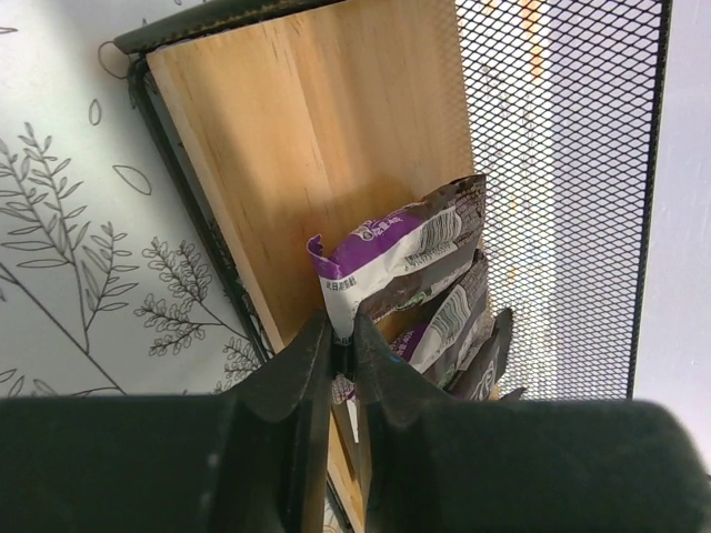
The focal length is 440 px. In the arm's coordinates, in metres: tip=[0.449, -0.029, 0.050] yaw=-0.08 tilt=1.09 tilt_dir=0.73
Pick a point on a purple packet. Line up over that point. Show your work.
Purple packet: pixel (389, 249)
Where the gripper would land: (285, 309)
Offset right in the picture ≈ 0.007 m
Offset up in the picture ≈ 0.026 m
Picture right, in the arm's axes = (cos(yaw), sin(yaw)) = (cos(-0.08), sin(-0.08)) = (0.997, -0.080)
Picture up, in the arm's axes = (-sin(yaw), cos(yaw)) = (0.080, 0.997)
Move = offset right · picture right + offset up · picture up = 0.007 · (0.997, -0.080) + 0.026 · (0.080, 0.997) = (0.009, 0.025) m
New position = tip + move = (0.449, -0.029) + (0.009, 0.025) = (0.458, -0.004) m
Distance to move = √(0.009² + 0.025²) = 0.027 m
Lined up before the move (within 0.02 m)? 0.027 ≥ 0.02, so no
